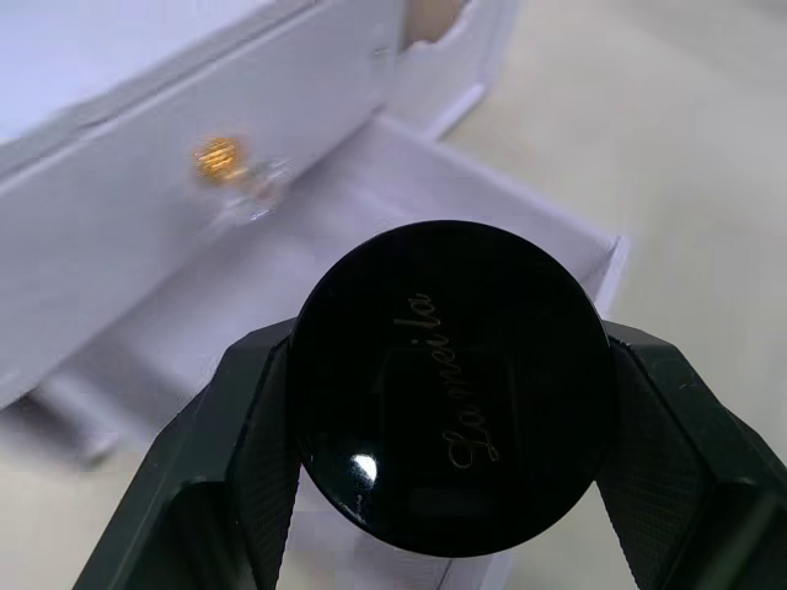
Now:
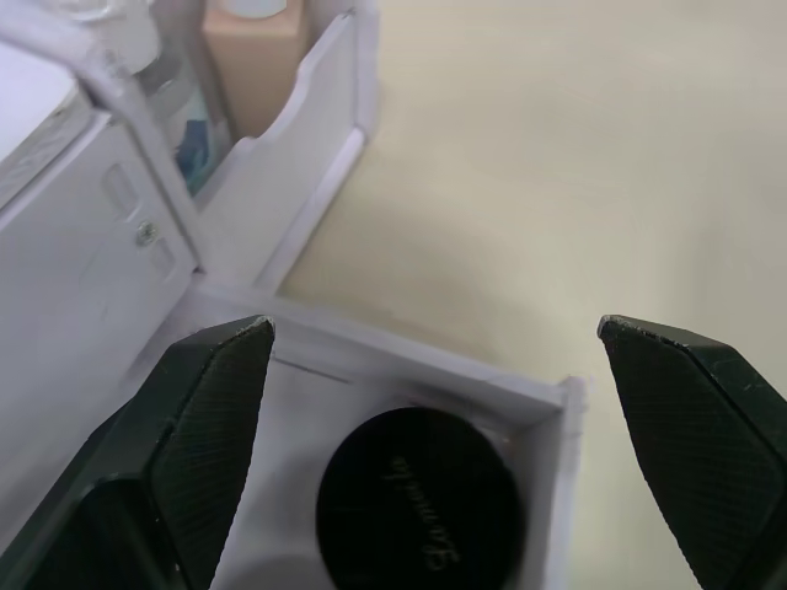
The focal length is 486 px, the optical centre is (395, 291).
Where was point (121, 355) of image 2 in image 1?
[338, 129]
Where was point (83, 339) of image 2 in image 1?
[334, 98]
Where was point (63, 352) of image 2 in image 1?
[327, 96]
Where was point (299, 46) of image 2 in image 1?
out of view
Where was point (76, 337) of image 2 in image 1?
[334, 93]
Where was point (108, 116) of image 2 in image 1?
out of view
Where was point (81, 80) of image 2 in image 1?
out of view
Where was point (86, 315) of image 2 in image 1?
[343, 81]
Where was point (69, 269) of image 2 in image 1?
[351, 43]
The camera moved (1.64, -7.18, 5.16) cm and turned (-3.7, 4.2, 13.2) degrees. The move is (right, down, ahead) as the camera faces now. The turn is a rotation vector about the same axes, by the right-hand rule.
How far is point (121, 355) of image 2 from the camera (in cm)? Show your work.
In image 1: (338, 129)
Lens distortion: small
With the camera's turn undone = (338, 129) rotated by (3.7, -4.2, -13.2) degrees = (259, 113)
Shift in y = 113 - 355 = -242 px
Pixels from centre = 113 - 291 = -178 px
Depth = (focal length * move down - pixels from centre * move ahead) / shift = (486 * (-7.18) - (-178) * 5.16) / (-242) = (-3489.48 - (-918.48)) / (-242) = -2571 / (-242) = 10.6 cm
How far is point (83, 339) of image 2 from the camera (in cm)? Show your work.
In image 1: (334, 98)
Lens distortion: small
With the camera's turn undone = (334, 98) rotated by (3.7, -4.2, -13.2) degrees = (247, 82)
Shift in y = 82 - 339 = -257 px
Pixels from centre = 82 - 291 = -209 px
Depth = (focal length * move down - pixels from centre * move ahead) / shift = (486 * (-7.18) - (-209) * 5.16) / (-257) = (-3489.48 - (-1078.44)) / (-257) = -2411.04 / (-257) = 9.4 cm
